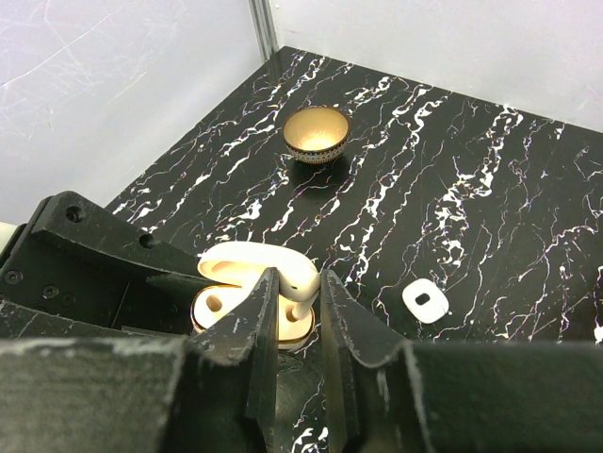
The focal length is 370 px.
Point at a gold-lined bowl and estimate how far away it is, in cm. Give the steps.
Location: (317, 131)
Endpoints: (284, 134), (349, 134)
Apparent size = 349 - 284 = 65 px
True size: about 10.5 cm
Distance = focal length * true size / apparent size = 370 * 10.5 / 65 = 59.8 cm
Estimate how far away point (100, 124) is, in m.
0.608
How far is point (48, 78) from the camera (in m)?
0.521
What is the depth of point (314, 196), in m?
0.589
